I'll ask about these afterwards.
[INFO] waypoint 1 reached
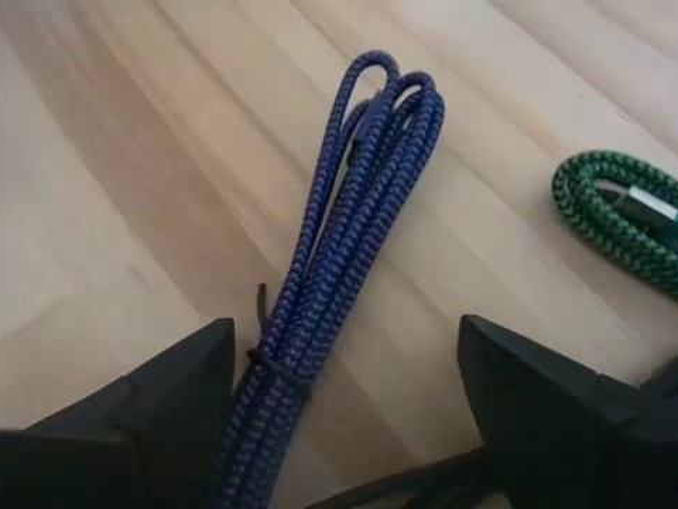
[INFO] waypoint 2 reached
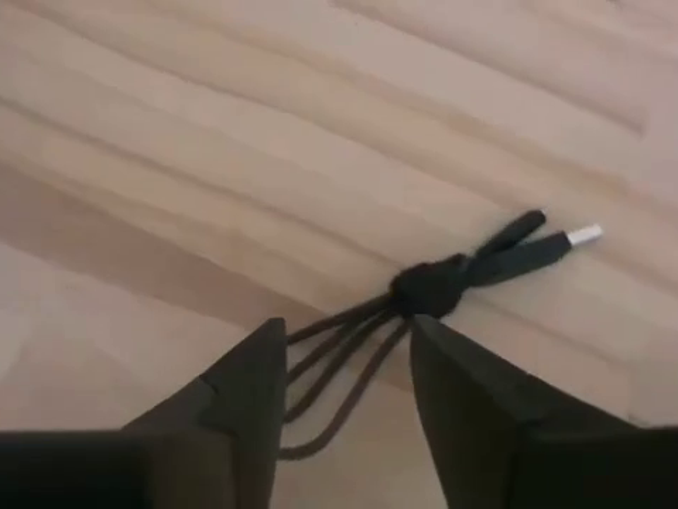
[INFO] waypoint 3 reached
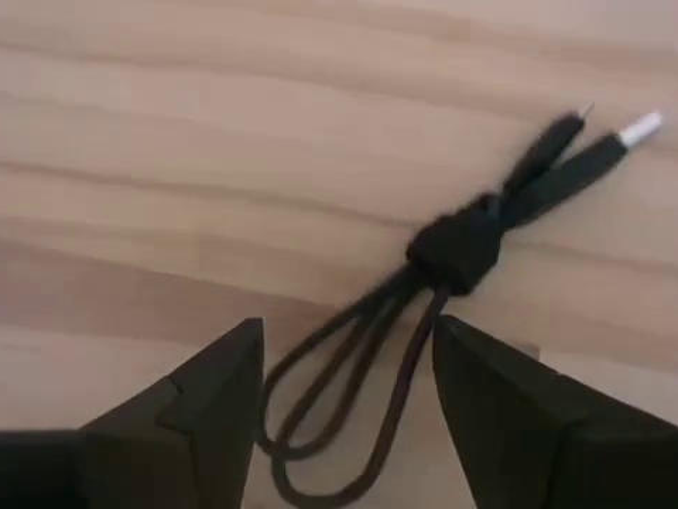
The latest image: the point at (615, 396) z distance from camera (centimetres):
13.4
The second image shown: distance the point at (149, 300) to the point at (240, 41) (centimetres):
11.3
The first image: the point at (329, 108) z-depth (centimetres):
14.9
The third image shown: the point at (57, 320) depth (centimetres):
13.7
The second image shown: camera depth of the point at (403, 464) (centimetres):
16.0
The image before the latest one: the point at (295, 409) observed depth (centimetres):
16.1
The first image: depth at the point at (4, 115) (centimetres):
14.2
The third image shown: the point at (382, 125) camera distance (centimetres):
14.4
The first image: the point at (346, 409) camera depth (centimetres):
11.3
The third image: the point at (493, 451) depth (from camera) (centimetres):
8.1
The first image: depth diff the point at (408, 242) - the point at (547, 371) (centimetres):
5.2
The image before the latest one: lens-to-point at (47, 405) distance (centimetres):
15.7
